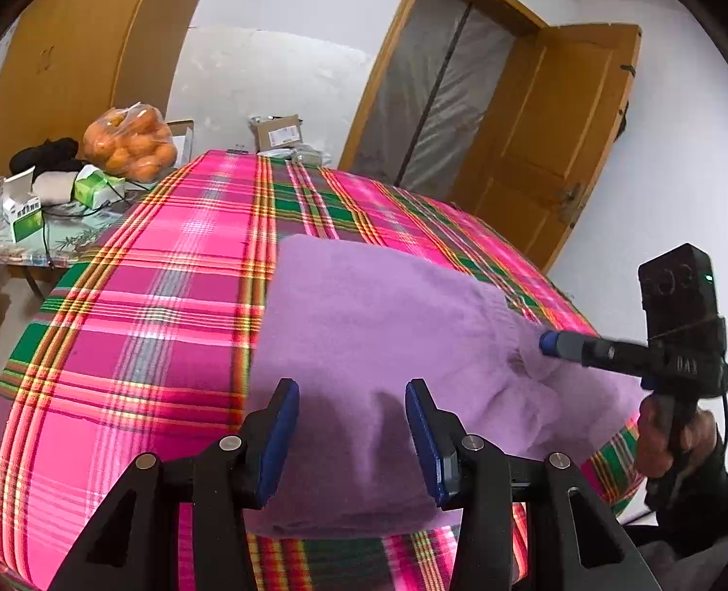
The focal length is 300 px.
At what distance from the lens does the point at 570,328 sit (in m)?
0.397

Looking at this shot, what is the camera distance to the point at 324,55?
1.060 meters

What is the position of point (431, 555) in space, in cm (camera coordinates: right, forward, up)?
(3.5, 10.1, -12.6)

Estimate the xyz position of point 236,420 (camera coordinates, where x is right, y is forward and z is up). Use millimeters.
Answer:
(-65, 132, -63)

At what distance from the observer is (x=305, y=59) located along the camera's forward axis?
3.458 ft

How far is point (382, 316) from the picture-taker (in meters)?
0.190

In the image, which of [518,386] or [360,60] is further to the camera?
[360,60]

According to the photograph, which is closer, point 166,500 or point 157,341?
point 166,500

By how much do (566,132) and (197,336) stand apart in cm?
149.4

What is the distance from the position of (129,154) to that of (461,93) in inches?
71.90

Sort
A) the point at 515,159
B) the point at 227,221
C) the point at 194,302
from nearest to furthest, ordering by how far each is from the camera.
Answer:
the point at 194,302
the point at 227,221
the point at 515,159

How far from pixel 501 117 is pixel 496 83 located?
35.7 centimetres

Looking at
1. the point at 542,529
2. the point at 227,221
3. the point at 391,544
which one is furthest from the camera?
the point at 227,221

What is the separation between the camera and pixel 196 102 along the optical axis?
41.15 inches

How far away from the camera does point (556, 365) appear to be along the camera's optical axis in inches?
9.52

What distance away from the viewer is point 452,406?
160 millimetres

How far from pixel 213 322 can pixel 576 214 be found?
1.262 metres

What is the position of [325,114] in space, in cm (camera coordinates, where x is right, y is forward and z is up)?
(-18.1, 125.1, 88.8)

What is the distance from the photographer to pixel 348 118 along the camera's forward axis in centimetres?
128.9

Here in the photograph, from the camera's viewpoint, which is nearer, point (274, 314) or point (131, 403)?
point (131, 403)

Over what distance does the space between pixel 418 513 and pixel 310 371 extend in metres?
0.088

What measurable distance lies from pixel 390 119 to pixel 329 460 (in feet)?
6.042

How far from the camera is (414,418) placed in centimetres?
9.9
